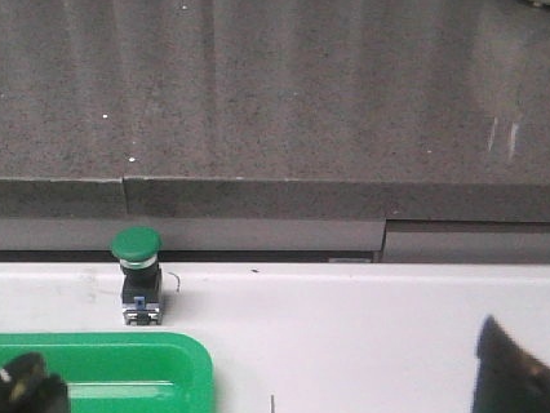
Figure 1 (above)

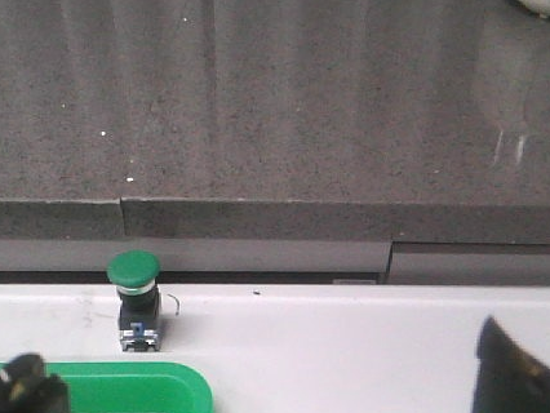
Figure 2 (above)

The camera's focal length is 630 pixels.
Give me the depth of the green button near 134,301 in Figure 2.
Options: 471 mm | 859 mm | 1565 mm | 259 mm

471 mm

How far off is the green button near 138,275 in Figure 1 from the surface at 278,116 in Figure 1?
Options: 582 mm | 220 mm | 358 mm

220 mm

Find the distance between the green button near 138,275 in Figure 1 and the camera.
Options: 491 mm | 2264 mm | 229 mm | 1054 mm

491 mm

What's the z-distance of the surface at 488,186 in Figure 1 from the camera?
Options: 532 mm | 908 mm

532 mm

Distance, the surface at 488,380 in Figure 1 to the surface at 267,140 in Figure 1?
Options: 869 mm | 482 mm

482 mm

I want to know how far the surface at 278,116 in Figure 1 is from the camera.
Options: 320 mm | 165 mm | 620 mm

620 mm

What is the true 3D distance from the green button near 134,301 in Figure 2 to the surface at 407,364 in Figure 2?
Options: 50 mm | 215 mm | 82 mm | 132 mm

215 mm

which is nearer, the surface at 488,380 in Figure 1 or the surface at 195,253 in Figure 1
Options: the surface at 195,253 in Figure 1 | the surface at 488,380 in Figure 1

the surface at 488,380 in Figure 1

